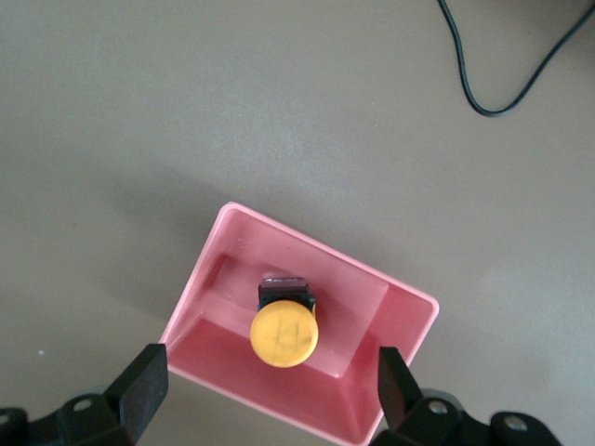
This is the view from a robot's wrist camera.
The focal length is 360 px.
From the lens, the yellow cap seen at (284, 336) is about 8.0 in away.
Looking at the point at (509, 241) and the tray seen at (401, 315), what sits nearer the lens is the tray seen at (401, 315).
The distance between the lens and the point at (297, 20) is 10.5 in.
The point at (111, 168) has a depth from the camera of 10.6 in.
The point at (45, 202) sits 10.6 in from the camera.
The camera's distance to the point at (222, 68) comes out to 10.5 in.
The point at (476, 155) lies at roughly 11.1 in from the camera.
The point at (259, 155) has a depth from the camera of 10.8 in.
